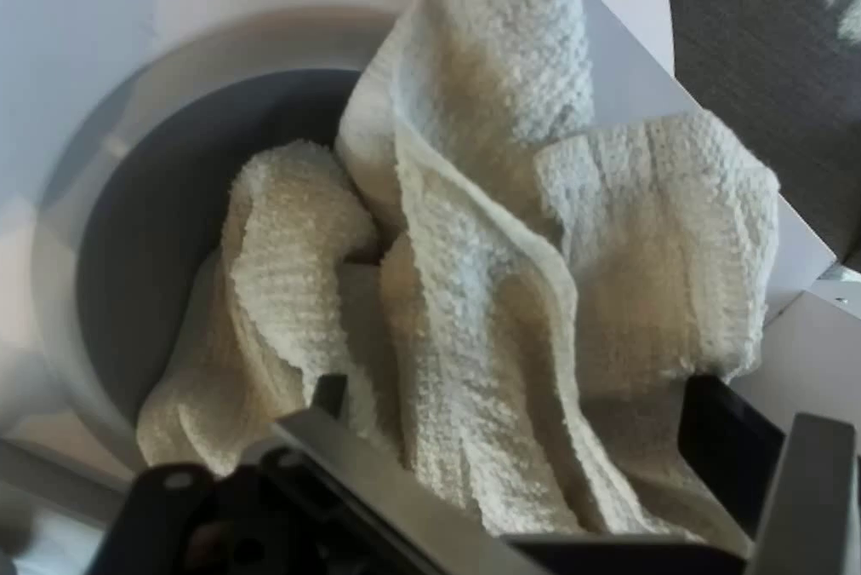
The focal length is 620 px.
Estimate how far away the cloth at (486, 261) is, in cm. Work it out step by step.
True size ≈ 13.5 cm
Opposite edges: (223, 236), (763, 288)
Size in the image = √((763 − 223)² + (288 − 236)²) = 542 px
Depth = focal length × true size ÷ size in the image = 620 × 13.5 ÷ 542 = 15.4 cm
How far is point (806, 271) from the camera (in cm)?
20.8
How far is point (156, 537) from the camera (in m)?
0.088
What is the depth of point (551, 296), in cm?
14.4
